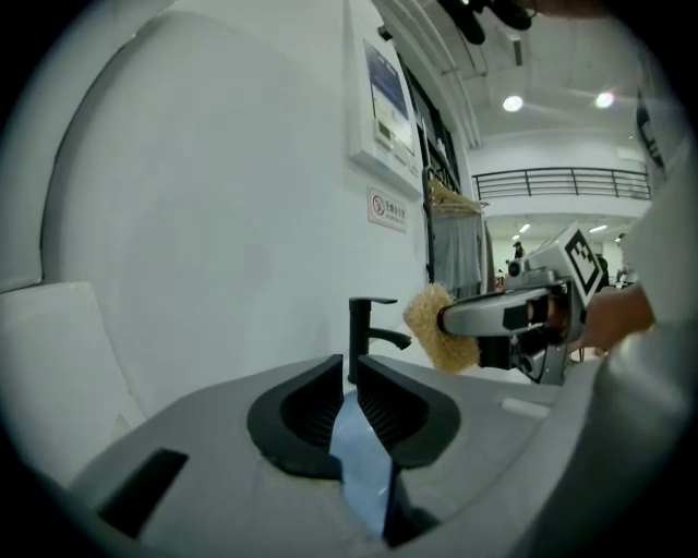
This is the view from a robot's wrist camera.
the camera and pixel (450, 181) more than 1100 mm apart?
yes
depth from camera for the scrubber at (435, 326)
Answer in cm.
13.0 cm
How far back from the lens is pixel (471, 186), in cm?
328.4 cm
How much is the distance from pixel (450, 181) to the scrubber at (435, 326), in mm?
3483 mm
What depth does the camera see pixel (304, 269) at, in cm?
33.0 cm
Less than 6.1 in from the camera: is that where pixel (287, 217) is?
no
